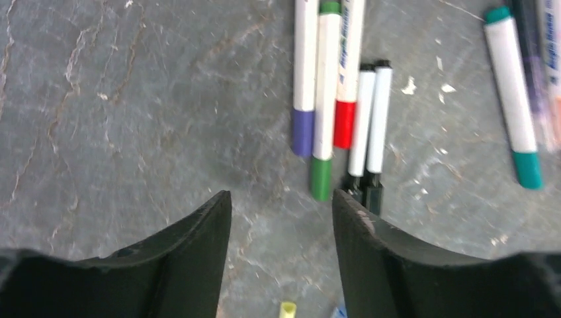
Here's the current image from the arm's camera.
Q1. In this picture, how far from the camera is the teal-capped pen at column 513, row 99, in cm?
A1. The teal-capped pen at column 513, row 99 sits about 17.7 cm away.

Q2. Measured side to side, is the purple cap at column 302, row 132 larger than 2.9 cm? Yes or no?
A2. No

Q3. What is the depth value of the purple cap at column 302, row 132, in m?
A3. It's 0.182 m away.

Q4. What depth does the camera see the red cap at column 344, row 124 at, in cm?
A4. About 18.1 cm from the camera.

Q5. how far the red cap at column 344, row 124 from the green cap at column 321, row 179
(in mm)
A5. Around 39 mm, point to point.

